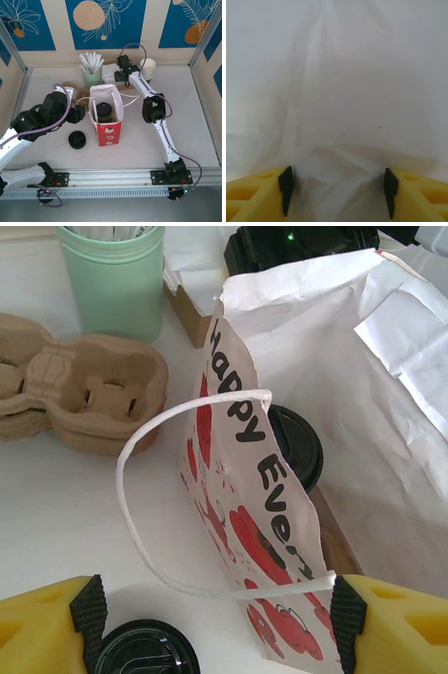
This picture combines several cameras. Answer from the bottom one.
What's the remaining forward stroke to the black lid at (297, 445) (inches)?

about 8.3 inches

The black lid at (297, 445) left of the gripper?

no

